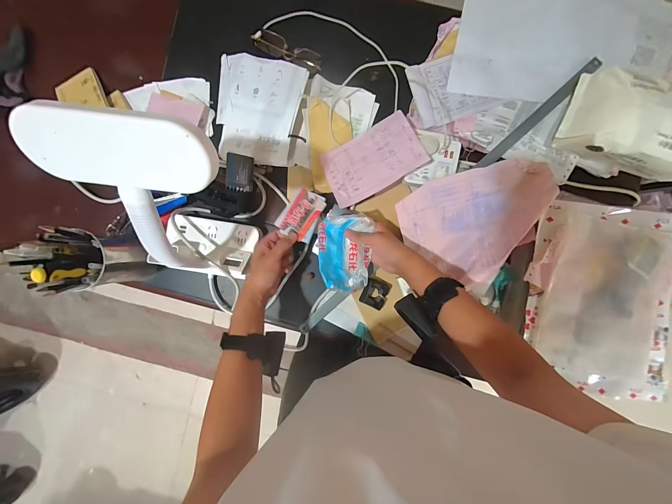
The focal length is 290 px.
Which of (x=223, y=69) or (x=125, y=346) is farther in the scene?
(x=125, y=346)

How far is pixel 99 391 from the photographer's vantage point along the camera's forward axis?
127.0 cm

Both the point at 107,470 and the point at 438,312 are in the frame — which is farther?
the point at 107,470

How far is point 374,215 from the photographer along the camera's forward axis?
0.542 m

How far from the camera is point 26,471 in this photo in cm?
120.9

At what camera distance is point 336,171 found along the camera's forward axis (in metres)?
0.529

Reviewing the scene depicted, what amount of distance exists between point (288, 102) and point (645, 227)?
63.5cm

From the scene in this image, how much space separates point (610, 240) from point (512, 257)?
5.51 inches

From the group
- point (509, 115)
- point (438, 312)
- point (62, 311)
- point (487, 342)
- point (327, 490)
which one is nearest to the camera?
point (327, 490)

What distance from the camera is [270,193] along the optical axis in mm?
563

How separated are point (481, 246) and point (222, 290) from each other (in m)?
0.494

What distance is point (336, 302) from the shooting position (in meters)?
0.544

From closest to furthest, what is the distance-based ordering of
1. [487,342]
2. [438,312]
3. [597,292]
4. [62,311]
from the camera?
[487,342]
[438,312]
[597,292]
[62,311]

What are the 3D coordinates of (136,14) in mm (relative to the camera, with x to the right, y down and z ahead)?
(-389, -465, 558)

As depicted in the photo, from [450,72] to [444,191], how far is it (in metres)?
0.234

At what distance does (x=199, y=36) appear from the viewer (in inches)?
21.60

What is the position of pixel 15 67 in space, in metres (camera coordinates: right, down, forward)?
(-0.627, -0.362, 0.559)

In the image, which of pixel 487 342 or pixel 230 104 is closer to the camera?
pixel 487 342

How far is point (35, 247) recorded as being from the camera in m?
0.403

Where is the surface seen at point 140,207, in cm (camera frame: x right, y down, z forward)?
(-22.8, -5.2, 33.2)

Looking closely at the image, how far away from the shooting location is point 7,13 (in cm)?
56.9

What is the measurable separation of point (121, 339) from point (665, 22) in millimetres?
1847

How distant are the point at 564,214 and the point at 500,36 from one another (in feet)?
1.119
